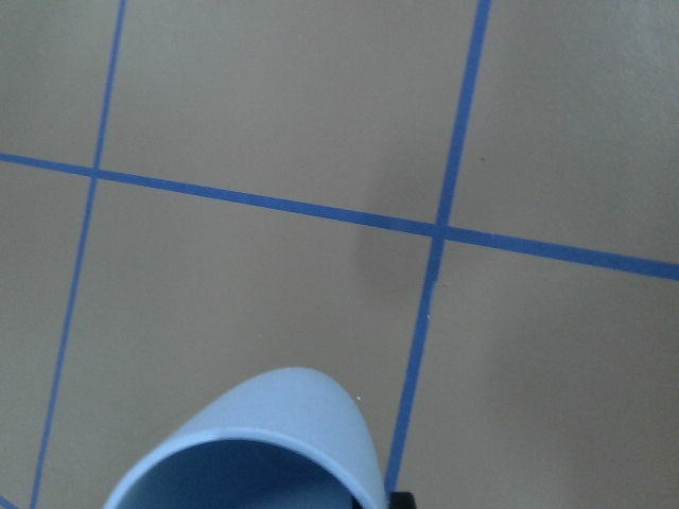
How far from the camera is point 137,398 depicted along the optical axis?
1.613 ft

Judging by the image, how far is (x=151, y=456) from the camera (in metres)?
0.134

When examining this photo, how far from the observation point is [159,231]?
19.47 inches

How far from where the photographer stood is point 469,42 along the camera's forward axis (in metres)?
0.370

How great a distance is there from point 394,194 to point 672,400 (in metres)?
0.229

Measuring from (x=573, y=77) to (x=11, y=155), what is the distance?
638 mm

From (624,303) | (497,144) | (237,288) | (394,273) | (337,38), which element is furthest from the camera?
(237,288)

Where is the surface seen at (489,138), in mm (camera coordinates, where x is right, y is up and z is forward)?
(110, 84, 359)

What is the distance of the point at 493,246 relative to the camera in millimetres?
352

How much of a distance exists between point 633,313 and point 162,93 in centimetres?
46.5

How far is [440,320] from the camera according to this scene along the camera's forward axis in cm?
36.5

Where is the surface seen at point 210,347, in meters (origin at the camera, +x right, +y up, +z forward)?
(-0.121, -0.088, 0.456)

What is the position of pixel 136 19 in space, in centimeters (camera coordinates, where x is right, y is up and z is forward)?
(-22.1, 25.3, 52.9)

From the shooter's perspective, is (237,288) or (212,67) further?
(212,67)

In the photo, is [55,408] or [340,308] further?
[55,408]

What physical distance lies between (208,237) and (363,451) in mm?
352

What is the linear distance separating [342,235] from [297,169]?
75mm

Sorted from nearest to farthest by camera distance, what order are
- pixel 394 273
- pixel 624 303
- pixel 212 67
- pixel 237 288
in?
pixel 624 303 < pixel 394 273 < pixel 237 288 < pixel 212 67

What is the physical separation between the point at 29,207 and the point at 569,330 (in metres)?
0.601

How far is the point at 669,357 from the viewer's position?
30.1 centimetres

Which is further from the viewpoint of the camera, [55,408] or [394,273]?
[55,408]

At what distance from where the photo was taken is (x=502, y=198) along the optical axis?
352mm

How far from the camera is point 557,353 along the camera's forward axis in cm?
32.9
